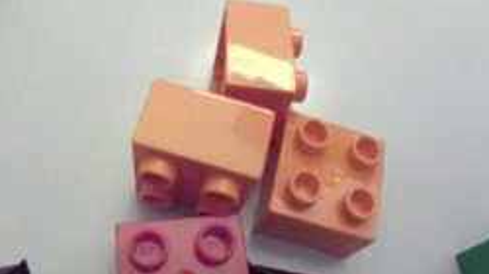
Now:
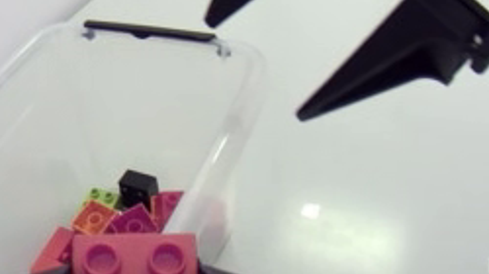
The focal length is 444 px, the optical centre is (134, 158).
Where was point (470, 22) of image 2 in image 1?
moved
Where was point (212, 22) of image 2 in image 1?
out of view
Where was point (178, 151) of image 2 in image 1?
out of view
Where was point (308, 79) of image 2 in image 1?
out of view
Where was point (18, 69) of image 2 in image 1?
out of view
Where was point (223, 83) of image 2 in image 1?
out of view
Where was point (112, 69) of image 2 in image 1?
out of view
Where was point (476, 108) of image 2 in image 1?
out of view
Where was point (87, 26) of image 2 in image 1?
out of view
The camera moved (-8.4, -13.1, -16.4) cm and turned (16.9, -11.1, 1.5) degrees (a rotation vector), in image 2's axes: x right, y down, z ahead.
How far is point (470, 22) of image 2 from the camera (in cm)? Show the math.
Same point in image 1: it moved, so can't triangulate
Depth by eye ≈ 14.5 cm
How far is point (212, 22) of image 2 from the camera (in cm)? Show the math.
Same point in image 1: out of view, so can't triangulate
Depth by eye ≈ 22.6 cm
